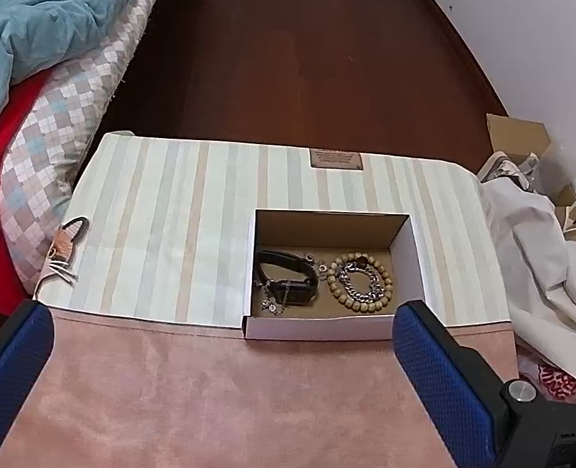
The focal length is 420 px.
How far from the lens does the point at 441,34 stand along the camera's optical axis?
1708 mm

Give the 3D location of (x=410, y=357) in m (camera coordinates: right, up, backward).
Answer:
(0.034, -0.034, -0.106)

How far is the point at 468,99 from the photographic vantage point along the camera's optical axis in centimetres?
144.0

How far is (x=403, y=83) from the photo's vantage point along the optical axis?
56.82 inches

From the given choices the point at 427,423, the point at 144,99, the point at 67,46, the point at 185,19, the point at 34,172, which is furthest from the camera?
the point at 185,19

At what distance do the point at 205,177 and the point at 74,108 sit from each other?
26.9cm

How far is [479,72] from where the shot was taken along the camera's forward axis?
4.719ft

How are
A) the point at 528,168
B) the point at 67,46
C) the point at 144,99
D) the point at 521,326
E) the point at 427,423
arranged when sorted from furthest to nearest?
the point at 144,99 > the point at 528,168 > the point at 521,326 > the point at 67,46 > the point at 427,423

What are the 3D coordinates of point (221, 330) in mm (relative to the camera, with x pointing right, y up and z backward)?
(-68, -104, -429)

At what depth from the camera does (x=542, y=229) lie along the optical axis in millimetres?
793

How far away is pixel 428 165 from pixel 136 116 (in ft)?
3.126

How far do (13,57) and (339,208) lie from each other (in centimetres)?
51.8

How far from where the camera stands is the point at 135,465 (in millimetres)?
339

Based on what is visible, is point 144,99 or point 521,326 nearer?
point 521,326

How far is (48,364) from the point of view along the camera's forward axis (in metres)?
0.376

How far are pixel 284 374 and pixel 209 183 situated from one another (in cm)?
26.3

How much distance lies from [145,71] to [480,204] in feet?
4.000

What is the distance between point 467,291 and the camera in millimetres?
486

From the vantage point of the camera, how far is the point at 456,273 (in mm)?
497

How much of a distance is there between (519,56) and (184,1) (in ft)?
4.761

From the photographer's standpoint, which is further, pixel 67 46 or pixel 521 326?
pixel 521 326

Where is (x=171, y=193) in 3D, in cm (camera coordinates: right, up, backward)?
(-15.0, 5.1, -51.6)

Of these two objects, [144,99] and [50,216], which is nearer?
[50,216]
